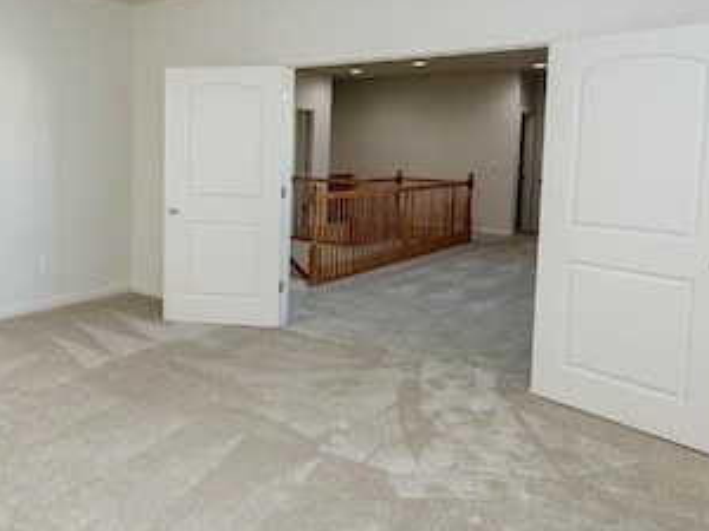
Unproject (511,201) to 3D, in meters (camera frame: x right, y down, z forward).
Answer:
(2.35, -1.09, 10.99)

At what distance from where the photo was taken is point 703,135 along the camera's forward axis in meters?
3.38

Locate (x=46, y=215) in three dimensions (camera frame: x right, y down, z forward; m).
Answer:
(-2.62, -0.41, 4.93)

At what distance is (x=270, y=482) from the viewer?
2757 millimetres

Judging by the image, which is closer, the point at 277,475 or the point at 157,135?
the point at 277,475

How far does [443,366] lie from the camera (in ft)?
14.4

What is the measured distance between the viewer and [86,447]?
2842 millimetres

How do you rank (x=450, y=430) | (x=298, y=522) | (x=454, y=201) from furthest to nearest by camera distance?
(x=454, y=201), (x=450, y=430), (x=298, y=522)

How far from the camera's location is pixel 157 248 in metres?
5.69

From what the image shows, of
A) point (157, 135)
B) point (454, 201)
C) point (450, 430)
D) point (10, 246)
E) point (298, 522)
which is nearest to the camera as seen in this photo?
point (298, 522)

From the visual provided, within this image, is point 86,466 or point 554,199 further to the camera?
point 554,199

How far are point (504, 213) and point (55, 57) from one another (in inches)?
311

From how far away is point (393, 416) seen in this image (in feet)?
11.7

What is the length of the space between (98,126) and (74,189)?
630 mm

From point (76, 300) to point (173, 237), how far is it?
1149mm

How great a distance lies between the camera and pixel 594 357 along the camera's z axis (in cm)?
384

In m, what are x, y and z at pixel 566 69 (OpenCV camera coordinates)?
(1.10, -1.09, 3.72)

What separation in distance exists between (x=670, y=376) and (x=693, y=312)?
34 cm

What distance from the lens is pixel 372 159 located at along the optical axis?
39.5 feet

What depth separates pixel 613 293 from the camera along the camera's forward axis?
12.3ft

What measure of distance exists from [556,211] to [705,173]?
71 centimetres

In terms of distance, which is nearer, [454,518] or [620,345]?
[454,518]

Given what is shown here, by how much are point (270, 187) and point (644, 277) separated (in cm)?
247
